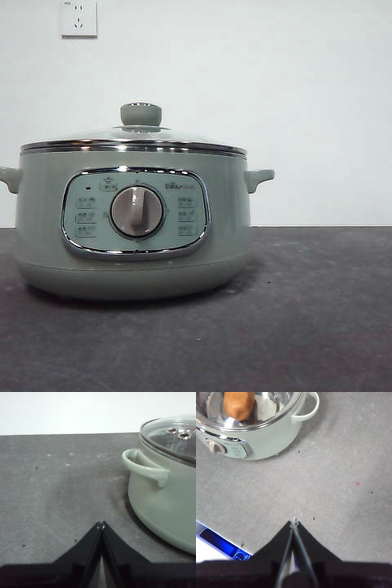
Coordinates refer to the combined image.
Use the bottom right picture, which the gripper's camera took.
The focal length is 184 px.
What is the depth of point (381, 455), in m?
0.45
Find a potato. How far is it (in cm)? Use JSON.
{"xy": [238, 404], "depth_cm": 35.7}
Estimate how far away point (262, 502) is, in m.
0.42
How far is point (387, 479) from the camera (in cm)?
43.9
